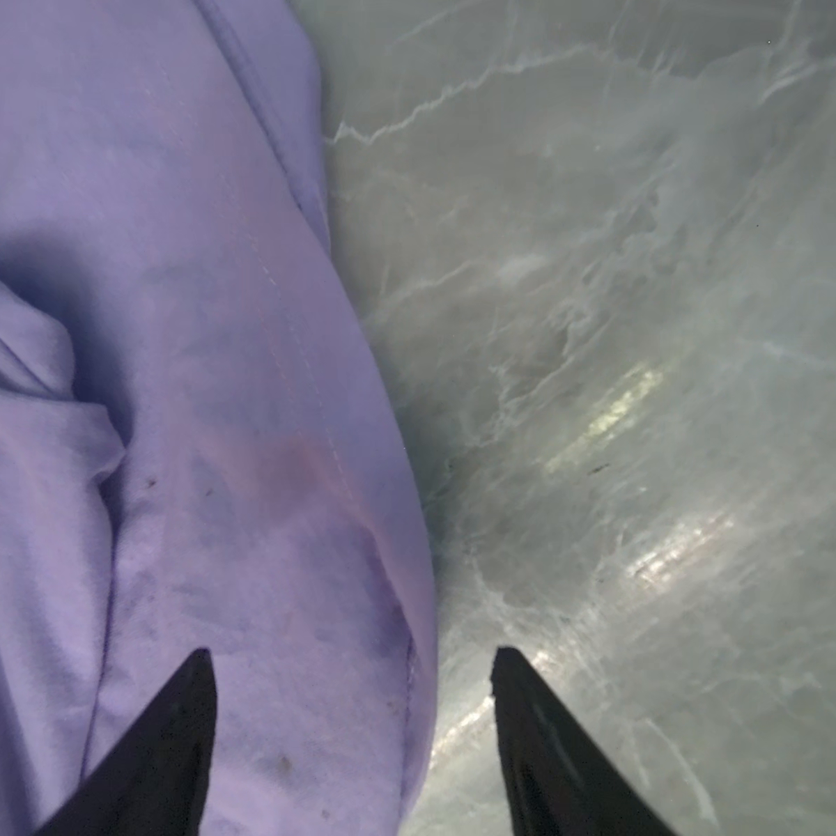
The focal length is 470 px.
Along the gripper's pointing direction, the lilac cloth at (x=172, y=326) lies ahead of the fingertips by 0.06m.
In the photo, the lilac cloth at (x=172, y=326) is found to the left of the gripper.
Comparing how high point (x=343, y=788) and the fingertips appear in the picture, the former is lower.
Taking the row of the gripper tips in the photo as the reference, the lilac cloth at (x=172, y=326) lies above it.
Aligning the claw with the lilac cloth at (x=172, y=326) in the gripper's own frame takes 0.05m to the left and 0.05m up.
